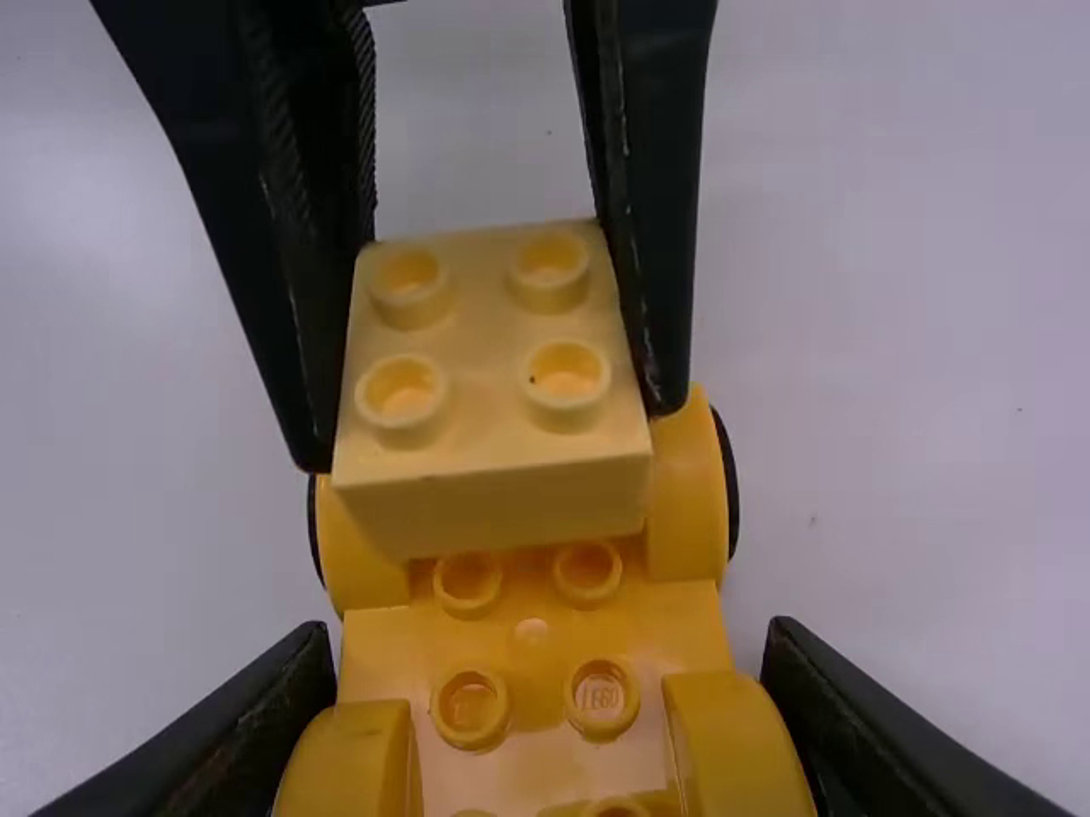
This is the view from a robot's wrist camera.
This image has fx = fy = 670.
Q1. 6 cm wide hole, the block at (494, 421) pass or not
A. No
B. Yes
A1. B

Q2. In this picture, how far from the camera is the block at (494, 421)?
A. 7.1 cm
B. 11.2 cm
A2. A

